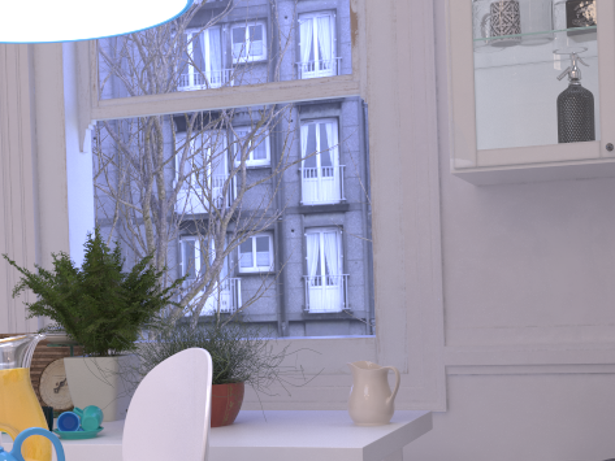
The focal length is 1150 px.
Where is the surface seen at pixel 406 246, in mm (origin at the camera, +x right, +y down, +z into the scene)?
(288, 47, 3393)

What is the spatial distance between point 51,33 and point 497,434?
6.00ft

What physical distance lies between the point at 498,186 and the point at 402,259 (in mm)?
353

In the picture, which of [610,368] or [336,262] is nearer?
[610,368]

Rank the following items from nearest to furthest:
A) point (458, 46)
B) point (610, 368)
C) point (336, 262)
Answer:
point (458, 46), point (610, 368), point (336, 262)

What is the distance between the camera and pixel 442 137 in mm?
3377

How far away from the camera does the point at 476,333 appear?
10.9 ft

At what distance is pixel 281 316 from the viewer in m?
7.01

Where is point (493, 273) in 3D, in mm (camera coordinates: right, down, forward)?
(529, 124, 3315)

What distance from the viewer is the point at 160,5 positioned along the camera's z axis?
198 cm

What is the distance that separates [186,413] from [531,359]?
134 cm

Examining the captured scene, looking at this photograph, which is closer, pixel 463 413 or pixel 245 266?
pixel 463 413

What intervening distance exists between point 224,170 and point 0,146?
3.41 metres

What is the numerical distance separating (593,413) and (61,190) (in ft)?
5.96

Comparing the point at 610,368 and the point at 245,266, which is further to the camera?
the point at 245,266

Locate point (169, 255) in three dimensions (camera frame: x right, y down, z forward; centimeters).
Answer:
(-87, 16, 725)

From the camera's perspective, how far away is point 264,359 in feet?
11.6

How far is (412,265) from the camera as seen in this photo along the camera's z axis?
3.38 meters

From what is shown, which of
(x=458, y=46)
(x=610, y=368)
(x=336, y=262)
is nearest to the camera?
(x=458, y=46)

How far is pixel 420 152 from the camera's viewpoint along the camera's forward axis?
339 cm

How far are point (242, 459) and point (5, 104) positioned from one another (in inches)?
72.7

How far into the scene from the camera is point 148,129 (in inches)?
204

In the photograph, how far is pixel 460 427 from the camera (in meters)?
3.32
